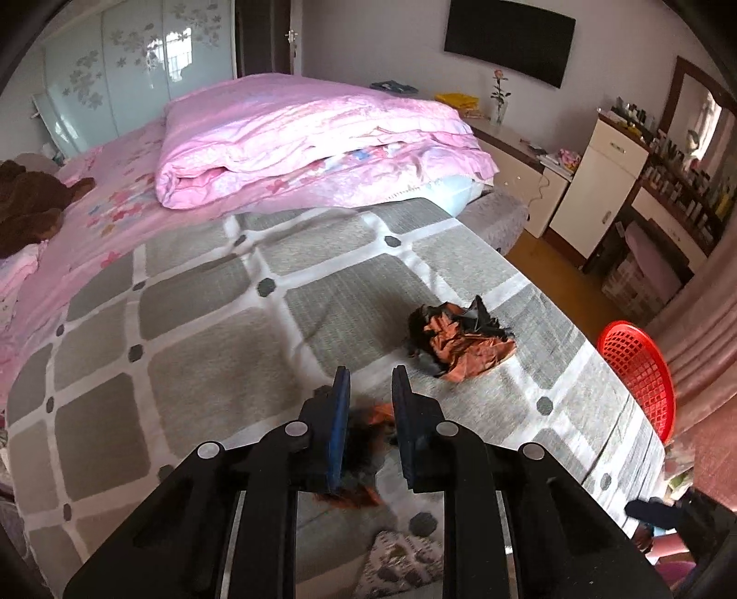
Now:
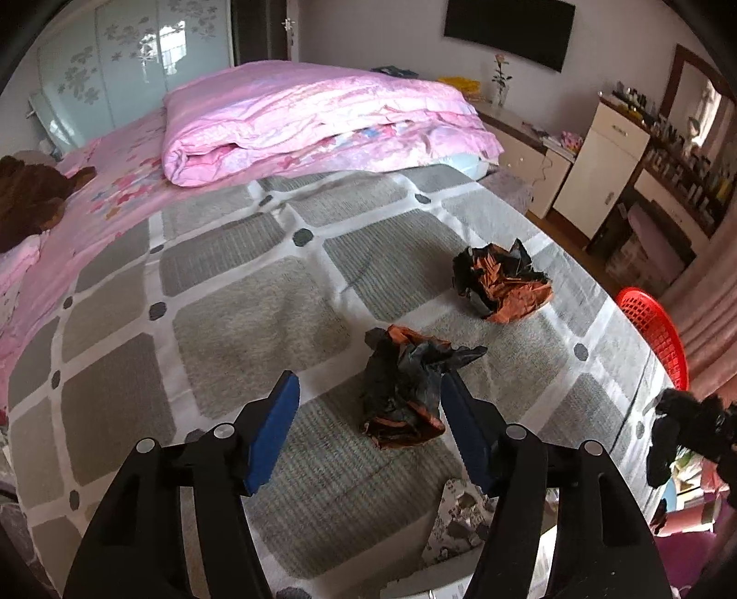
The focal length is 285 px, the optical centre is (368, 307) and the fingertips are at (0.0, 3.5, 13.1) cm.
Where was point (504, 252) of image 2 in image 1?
[460, 312]
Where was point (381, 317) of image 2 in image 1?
[331, 374]
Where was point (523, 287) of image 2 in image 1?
[482, 343]
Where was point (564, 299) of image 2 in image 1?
[532, 350]
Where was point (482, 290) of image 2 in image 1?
[433, 351]
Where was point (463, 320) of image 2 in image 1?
[414, 378]
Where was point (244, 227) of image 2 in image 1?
[215, 273]
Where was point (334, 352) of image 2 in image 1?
[284, 407]
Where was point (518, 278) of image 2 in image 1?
[478, 334]
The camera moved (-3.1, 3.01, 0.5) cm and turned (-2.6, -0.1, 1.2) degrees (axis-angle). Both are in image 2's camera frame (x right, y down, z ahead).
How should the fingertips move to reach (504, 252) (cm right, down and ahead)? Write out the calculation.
Match in image 1: (460, 312)
Lens distortion: too large to triangulate
Estimated depth ≈ 17.1 cm
Right of the camera ≈ 9.0 cm
Down from the camera ≈ -3.6 cm
Offset = (right, down, depth) − fingertips = (9.0, -3.6, 17.1) − (0.0, 3.5, 13.1) = (9.0, -7.1, 4.0) cm
Between the fingers? no
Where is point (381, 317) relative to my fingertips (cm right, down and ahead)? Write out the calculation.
Match in image 1: (331, 374)
Lens distortion: small
With the camera's turn undone = (331, 374) rotated by (2.6, 0.1, -1.2) degrees = (333, 361)
Parallax in x = 333 − 381 = -48 px
Pixels from centre = 333 − 368 = -35 px
Depth = (focal length × move right − pixels from centre × move ahead) ÷ parallax = (285 × (-3.1) − (-35) × 0.5) ÷ (-48) = (-883.5 − (-17.5)) ÷ (-48) = -866 ÷ (-48) = 18.0 cm
Right of the camera = (x − centre x) × depth ÷ focal length = (381 − 368) × 18.0 ÷ 285 = 0.8 cm
Down from the camera = (y − centre y) × depth ÷ focal length = (317 − 307) × 18.0 ÷ 285 = 0.6 cm
Offset = (right, down, depth) − fingertips = (0.8, 0.6, 18.0) − (0.0, 3.5, 13.1) = (0.8, -2.9, 4.9) cm
Between the fingers? no
